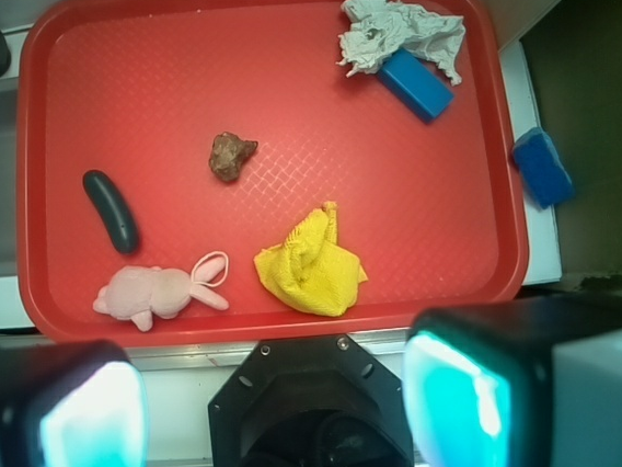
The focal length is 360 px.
- Where along the depth axis is the dark oblong capsule at (112, 209), counting from the camera in millimeters?
- 277 mm
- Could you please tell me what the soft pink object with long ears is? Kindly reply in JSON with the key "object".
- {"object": "plush toy"}
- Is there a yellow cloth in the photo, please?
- Yes, there is.
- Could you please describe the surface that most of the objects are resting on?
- Most of the objects are resting on a red tray with a textured surface.
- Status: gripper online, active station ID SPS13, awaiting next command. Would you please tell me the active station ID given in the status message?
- It is SPS13.
